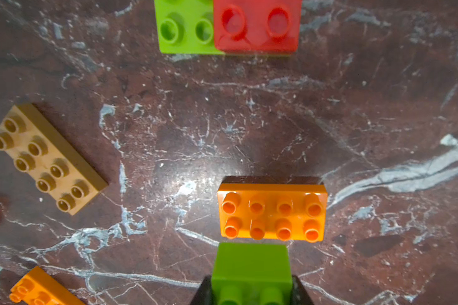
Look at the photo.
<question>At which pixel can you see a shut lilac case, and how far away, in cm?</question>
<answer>There isn't a shut lilac case in this view.</answer>
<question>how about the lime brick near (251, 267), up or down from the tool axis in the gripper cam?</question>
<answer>Should be up.</answer>
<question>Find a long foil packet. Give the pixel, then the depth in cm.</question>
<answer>I can't spot any long foil packet.</answer>
